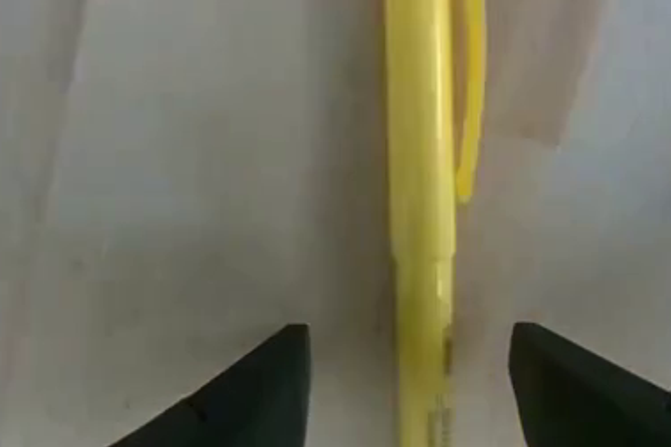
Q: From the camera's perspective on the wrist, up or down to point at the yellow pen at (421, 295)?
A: Up.
